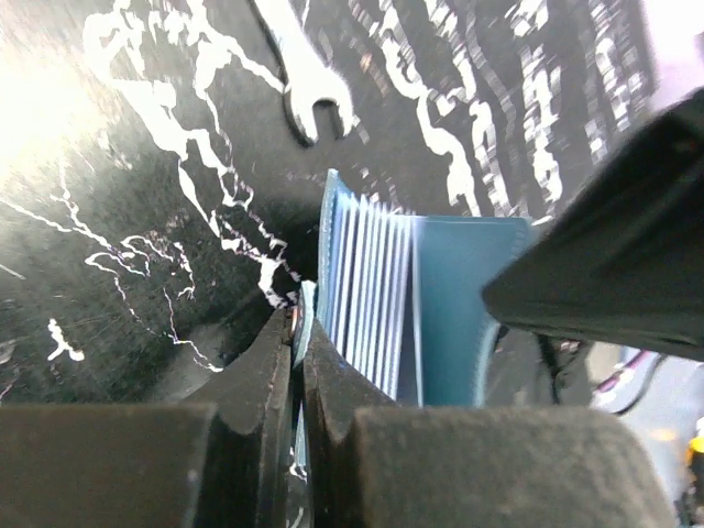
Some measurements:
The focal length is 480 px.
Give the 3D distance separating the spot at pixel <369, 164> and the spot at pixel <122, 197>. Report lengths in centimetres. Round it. about 12 centimeters
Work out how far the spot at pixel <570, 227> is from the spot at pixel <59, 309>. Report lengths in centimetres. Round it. about 17 centimeters
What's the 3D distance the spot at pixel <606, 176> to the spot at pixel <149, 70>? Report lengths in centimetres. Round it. about 15 centimeters
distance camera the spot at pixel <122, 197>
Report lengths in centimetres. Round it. about 15 centimeters
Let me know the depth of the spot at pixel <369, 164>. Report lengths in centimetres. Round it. about 24 centimeters
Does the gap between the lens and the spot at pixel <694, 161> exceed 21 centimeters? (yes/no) no
